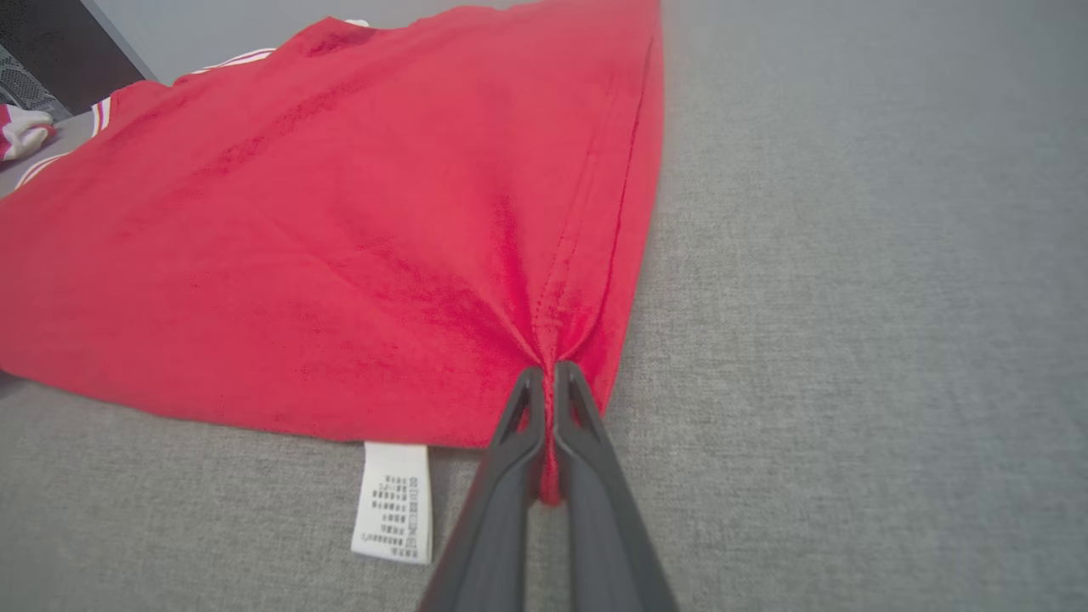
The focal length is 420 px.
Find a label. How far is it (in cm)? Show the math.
Location: (393, 501)
Edges: (390, 559), (406, 445)
Size in pixels = sqrt((406 - 390)**2 + (559 - 445)**2) = 115 px
True size ~ 3.0 cm
Distance = focal length * true size / size in pixels = 420 * 3.0 / 115 = 11.0 cm
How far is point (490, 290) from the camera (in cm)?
14.0
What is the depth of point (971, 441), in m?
0.101
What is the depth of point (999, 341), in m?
0.112
